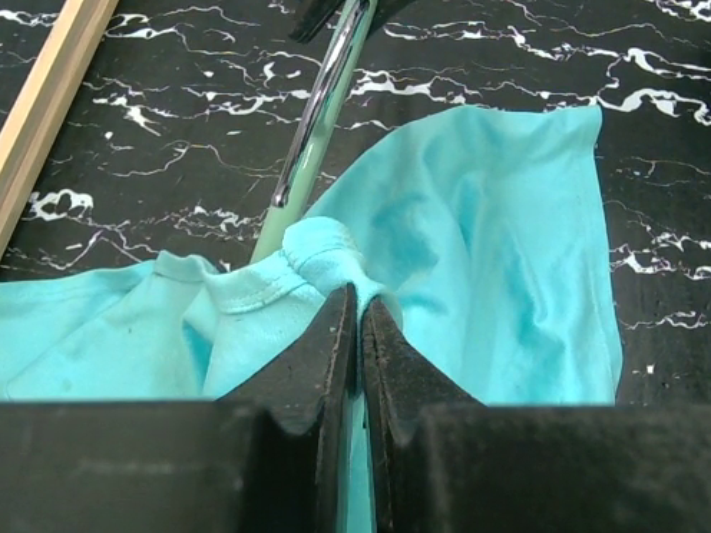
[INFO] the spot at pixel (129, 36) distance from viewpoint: 453 millimetres
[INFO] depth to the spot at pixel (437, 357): 326 millimetres
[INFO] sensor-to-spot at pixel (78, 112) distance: 431 millimetres
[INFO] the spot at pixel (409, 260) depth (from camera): 359 millimetres
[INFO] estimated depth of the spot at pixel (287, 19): 459 millimetres
